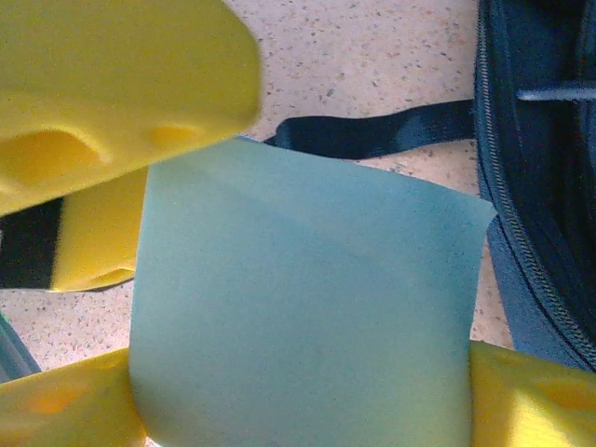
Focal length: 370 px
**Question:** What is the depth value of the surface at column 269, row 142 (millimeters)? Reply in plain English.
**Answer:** The z-distance from the camera to the surface at column 269, row 142 is 232 mm.

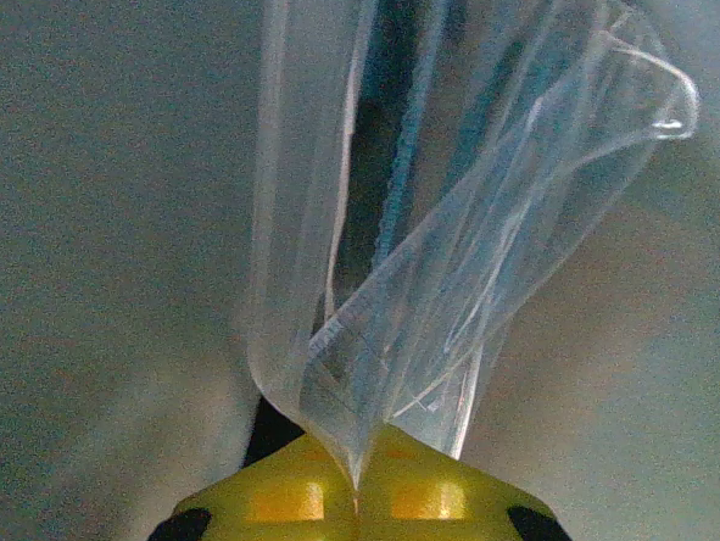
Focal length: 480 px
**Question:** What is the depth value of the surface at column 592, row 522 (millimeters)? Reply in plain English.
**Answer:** The z-distance from the camera to the surface at column 592, row 522 is 166 mm.

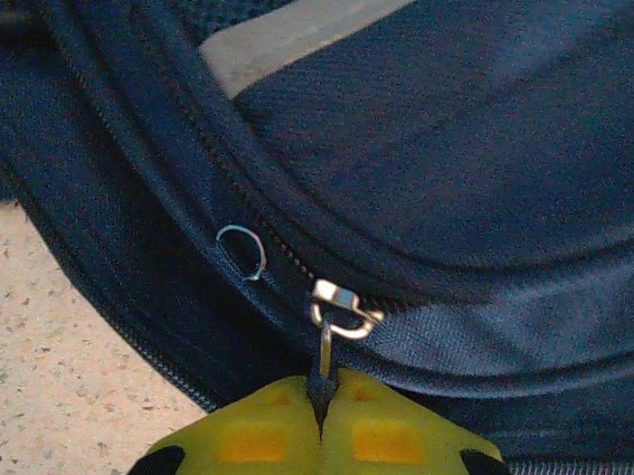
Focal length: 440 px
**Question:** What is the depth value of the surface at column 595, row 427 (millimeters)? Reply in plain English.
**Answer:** The z-distance from the camera to the surface at column 595, row 427 is 119 mm.

